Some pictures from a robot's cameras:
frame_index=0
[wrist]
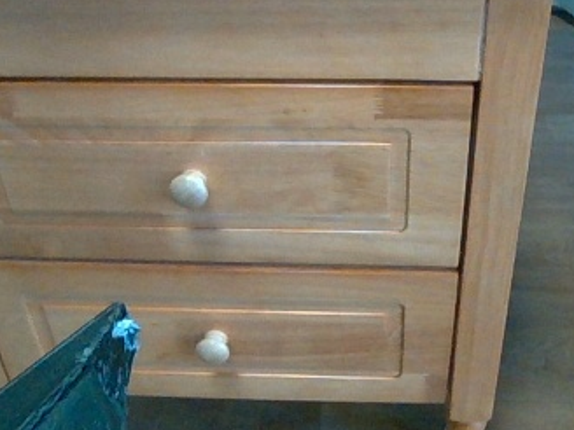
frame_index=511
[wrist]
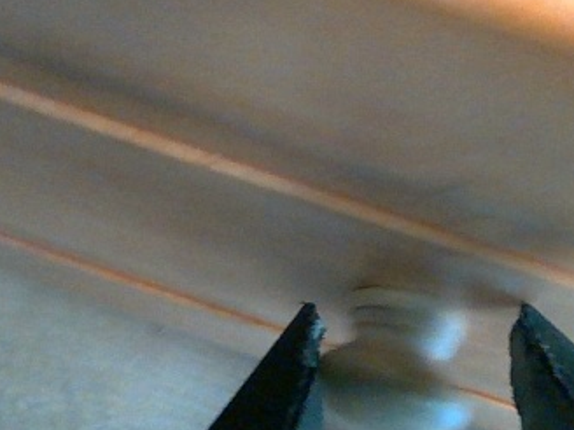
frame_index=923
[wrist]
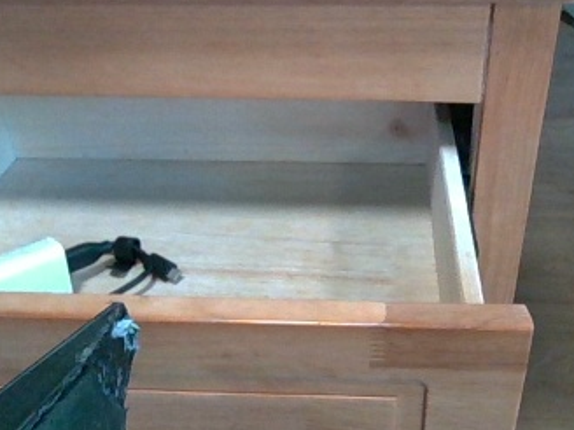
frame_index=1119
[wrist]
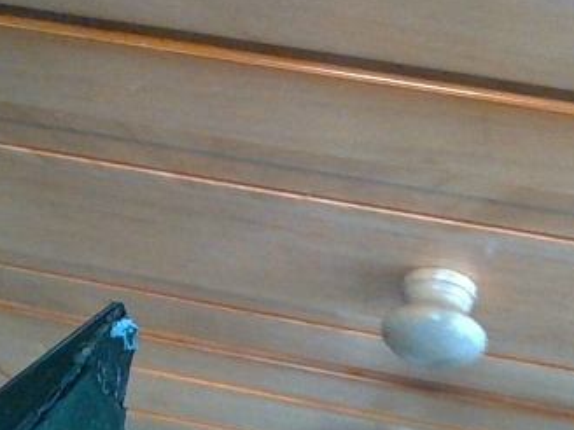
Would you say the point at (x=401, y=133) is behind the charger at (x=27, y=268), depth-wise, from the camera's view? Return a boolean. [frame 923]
true
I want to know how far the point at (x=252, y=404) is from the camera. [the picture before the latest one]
29.8 centimeters
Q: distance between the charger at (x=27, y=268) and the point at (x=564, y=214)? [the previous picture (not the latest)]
79.8 centimeters
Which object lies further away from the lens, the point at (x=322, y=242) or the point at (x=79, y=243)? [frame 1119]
the point at (x=79, y=243)
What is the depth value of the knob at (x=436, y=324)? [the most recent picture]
15.9 centimeters
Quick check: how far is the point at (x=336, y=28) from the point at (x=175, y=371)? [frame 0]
33.3 centimeters
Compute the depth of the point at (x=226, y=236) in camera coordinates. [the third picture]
48.9 centimeters
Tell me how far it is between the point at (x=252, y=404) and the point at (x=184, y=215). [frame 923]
23.6 centimeters
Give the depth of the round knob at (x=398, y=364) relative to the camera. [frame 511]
8.6 centimeters
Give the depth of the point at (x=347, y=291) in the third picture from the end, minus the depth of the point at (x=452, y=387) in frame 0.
-47.5 centimeters
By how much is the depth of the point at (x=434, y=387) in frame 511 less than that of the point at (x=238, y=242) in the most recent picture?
9.3 centimeters
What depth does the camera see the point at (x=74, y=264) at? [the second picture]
14.0 centimeters
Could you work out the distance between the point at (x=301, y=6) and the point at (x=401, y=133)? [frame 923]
18.7 centimeters
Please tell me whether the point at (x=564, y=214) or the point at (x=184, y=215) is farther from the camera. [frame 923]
the point at (x=564, y=214)
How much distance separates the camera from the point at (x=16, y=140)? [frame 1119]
16.5 centimeters
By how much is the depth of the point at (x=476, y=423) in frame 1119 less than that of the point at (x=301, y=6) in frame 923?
11.1 centimeters
